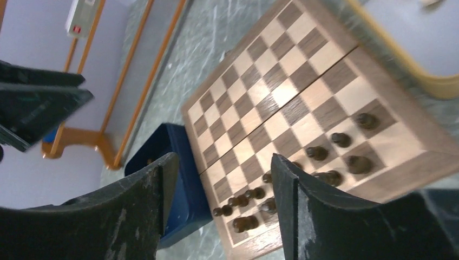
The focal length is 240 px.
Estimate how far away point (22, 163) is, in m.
0.622
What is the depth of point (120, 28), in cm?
78.5
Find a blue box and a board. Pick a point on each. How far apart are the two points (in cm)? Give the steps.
Blue box: at (190, 216), depth ≈ 34.3 cm
Board: at (284, 95), depth ≈ 30.0 cm
Difference across the image ≈ 21.4 cm
Depth difference = 34.3 - 30.0 = 4.3 cm
Straight-line distance = sqrt(difference across the image^2 + depth difference^2) = sqrt(21.4^2 + 4.3^2) = 21.8 cm
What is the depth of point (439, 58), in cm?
22.1
